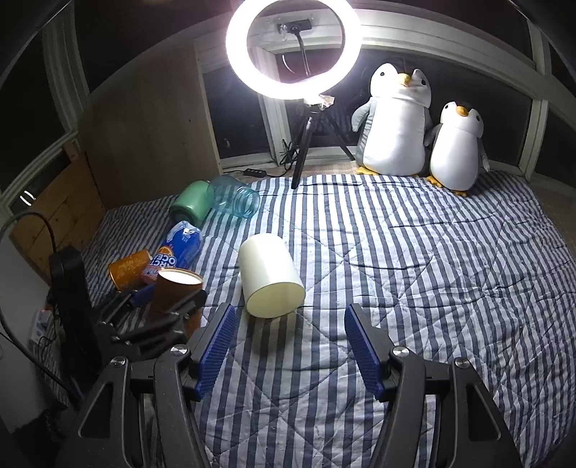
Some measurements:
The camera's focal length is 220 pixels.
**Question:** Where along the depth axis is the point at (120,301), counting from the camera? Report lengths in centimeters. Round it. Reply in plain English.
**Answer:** From where the picture was taken, the point at (120,301) is about 19 centimeters away.

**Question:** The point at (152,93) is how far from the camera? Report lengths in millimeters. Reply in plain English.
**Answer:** The point at (152,93) is at a depth of 397 millimeters.

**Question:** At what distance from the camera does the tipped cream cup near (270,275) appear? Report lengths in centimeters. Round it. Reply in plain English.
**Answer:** Along the camera's viewing axis, the tipped cream cup near (270,275) is 26 centimeters out.

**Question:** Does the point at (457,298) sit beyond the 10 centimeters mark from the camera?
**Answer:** yes

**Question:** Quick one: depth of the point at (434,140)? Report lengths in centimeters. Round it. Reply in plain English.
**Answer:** The depth of the point at (434,140) is 41 centimeters.

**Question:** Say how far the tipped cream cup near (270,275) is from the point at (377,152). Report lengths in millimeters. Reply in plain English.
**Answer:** Measured point to point, the tipped cream cup near (270,275) and the point at (377,152) are 408 millimeters apart.

